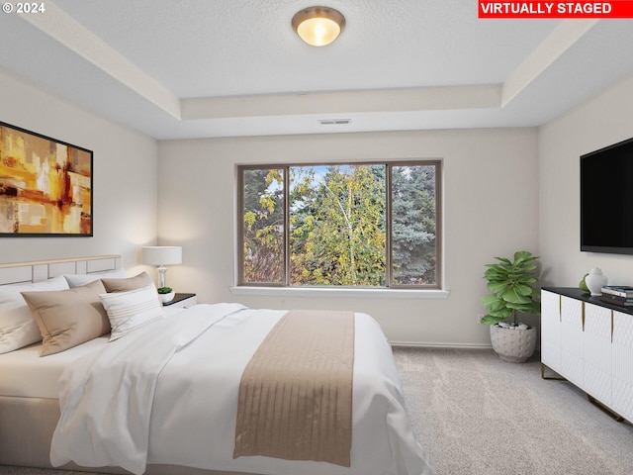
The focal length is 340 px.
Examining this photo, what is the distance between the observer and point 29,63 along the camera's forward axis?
7.70ft

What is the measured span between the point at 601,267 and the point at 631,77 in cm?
147

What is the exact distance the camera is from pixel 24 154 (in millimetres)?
2537

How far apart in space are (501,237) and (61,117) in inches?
177

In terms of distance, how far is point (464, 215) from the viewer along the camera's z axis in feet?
12.7

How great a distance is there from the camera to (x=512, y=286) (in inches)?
135

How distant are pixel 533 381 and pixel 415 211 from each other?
2.06 metres

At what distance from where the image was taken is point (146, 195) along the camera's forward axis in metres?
4.04

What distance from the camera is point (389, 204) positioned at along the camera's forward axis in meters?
4.10

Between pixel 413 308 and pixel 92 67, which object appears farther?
pixel 413 308

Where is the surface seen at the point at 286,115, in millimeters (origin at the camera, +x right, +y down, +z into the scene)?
(-304, -1230, 3404)

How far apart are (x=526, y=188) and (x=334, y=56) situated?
262 centimetres

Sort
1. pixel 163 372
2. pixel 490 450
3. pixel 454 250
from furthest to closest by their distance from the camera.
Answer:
pixel 454 250, pixel 490 450, pixel 163 372

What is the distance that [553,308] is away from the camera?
9.57 ft

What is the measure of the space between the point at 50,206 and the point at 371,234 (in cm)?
316

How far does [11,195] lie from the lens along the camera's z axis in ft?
8.05

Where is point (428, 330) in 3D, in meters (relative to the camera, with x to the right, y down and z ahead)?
(1.30, 1.07, 3.92)

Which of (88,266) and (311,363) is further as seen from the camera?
(88,266)

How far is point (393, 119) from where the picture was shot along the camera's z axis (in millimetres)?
3506

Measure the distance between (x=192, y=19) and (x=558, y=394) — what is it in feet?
12.8

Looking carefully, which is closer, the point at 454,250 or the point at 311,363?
the point at 311,363

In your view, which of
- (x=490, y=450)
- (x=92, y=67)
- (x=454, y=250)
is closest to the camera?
(x=490, y=450)

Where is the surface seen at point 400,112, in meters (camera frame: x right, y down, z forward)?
(0.82, -1.22, 3.31)
